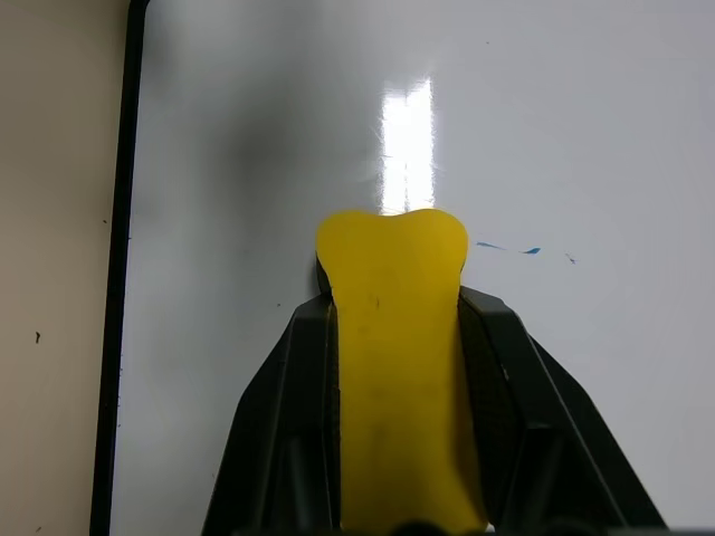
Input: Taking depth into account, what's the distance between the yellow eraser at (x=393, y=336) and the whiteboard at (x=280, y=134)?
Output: 6.8 cm
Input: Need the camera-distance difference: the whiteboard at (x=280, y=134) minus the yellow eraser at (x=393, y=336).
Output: The whiteboard at (x=280, y=134) is 3.6 cm farther back.
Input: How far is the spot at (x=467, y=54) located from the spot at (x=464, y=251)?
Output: That's roughly 7.0 cm.
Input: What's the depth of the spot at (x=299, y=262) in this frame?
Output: Approximately 11.8 cm.
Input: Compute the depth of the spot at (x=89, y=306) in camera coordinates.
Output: It's about 11.4 cm away.
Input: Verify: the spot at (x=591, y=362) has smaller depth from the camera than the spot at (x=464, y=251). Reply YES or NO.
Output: NO
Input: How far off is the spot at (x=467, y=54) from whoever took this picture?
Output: Approximately 13.0 cm.
